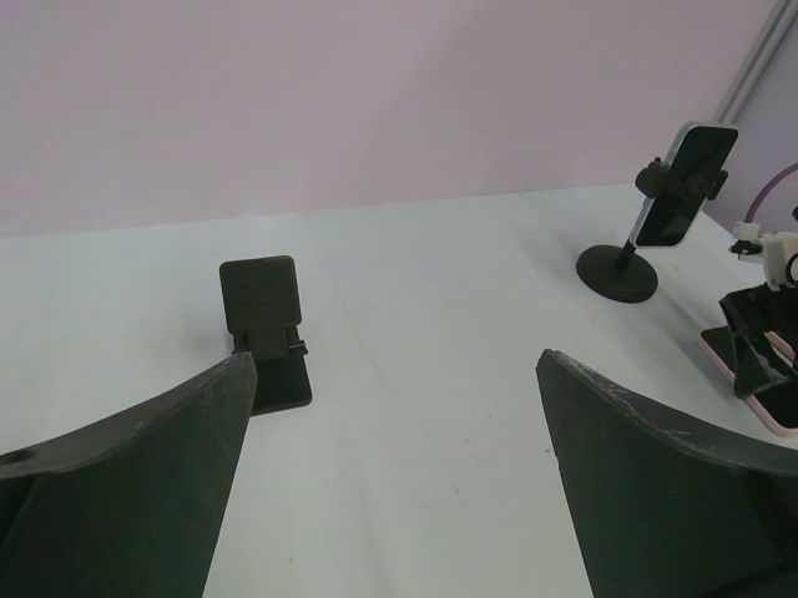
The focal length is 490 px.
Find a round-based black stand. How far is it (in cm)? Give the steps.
Location: (616, 273)
Edges: (591, 246), (645, 300)
Span in pixels = sqrt((645 - 591)^2 + (300 - 246)^2) = 76 px
Actual span ≈ 10.9 cm
Distance = focal length * actual span / span in pixels = 490 * 10.9 / 76 = 70.3 cm
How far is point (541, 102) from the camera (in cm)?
72.8
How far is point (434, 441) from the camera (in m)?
0.48
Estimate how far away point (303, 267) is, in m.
0.65
